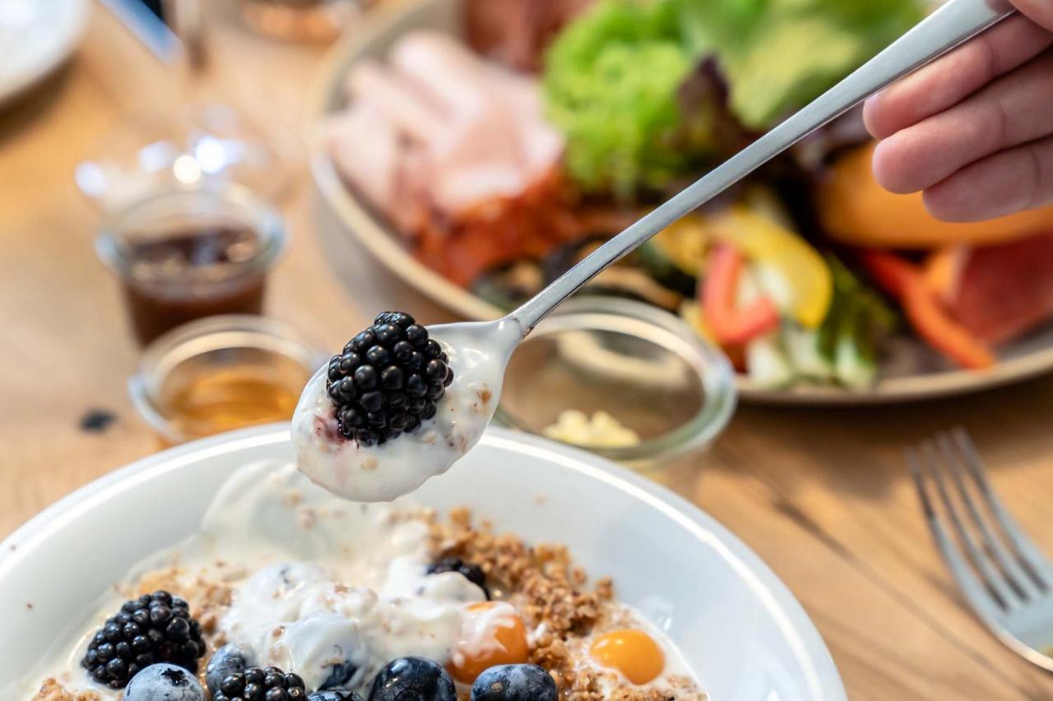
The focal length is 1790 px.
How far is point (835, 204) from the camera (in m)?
0.561
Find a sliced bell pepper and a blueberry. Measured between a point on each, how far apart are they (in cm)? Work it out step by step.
Sliced bell pepper: at (927, 310), depth ≈ 53.8 cm
Blueberry: at (515, 684), depth ≈ 38.2 cm
Gap across the image ≈ 14.8 cm
Depth gap = 53.8 − 38.2 = 15.6 cm
Straight-line distance = √(gap across the image² + depth gap²) = √(14.8² + 15.6²) = 21.5 cm
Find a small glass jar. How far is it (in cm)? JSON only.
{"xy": [621, 381], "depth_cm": 48.6}
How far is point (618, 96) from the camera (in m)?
0.577
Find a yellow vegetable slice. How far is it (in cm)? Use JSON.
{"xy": [781, 261], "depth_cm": 53.0}
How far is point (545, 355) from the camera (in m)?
0.486
